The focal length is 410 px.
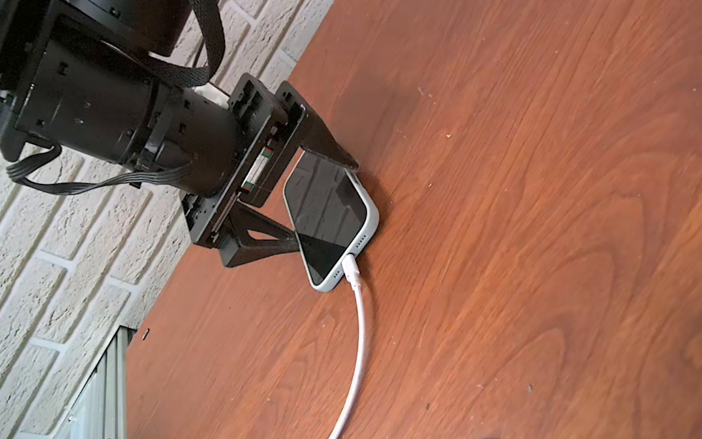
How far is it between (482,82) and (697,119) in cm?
13.4

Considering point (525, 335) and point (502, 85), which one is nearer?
point (525, 335)

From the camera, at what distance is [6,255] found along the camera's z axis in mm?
549

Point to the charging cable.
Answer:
(359,343)

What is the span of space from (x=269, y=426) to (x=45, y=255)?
0.47 meters

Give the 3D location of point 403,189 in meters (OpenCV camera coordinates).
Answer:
(0.038, -0.020, 0.292)

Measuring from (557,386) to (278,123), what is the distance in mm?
201

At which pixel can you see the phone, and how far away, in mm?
(333, 218), 325 mm

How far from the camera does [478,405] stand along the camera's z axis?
0.18m

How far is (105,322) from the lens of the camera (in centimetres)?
63.4

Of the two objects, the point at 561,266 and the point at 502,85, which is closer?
the point at 561,266

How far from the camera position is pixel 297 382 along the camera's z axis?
0.927ft

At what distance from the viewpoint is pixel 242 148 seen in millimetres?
258

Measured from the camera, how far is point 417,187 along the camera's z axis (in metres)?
0.28

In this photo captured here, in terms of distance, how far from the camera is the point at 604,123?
19.7 centimetres

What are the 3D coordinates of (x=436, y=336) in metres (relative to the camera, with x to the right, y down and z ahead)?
(0.046, 0.059, 0.214)

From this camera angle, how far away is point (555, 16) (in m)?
0.26

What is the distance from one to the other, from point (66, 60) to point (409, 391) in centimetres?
22.9

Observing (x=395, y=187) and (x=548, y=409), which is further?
(x=395, y=187)
